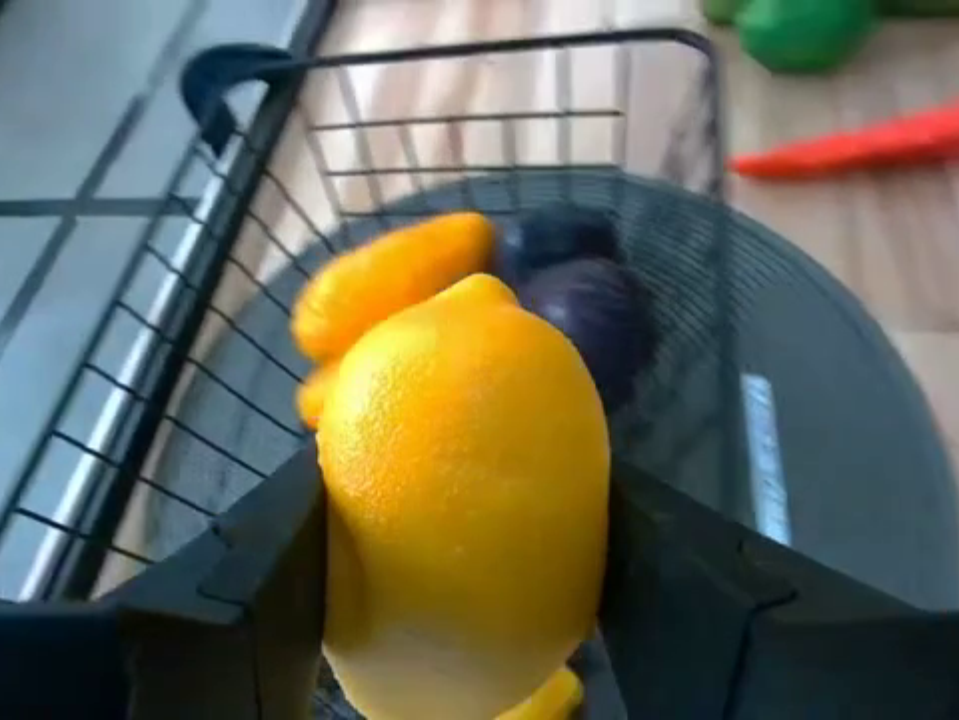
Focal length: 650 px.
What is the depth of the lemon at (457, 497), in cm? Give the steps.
Actual span ≈ 3.7 cm
Edges: (329, 502), (606, 492)
Span in the image = √((606 − 329)² + (502 − 492)²) = 277 px
Distance from the camera = focal length × actual span / span in the image = 650 × 3.7 / 277 = 8.7 cm
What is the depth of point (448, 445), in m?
0.082
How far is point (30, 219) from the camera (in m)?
1.921
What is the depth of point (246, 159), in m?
0.467
